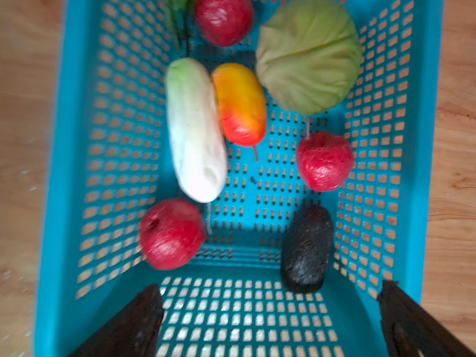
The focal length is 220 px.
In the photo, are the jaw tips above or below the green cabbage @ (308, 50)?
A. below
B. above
A.
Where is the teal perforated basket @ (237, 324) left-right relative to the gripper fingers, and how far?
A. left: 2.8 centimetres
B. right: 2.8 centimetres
A.
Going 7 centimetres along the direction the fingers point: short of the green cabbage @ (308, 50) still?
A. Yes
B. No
A.
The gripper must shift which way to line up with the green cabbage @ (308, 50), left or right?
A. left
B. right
B.
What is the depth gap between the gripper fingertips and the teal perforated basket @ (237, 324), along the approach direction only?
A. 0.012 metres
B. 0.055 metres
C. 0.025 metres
B.
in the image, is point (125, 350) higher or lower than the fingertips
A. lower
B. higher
A.
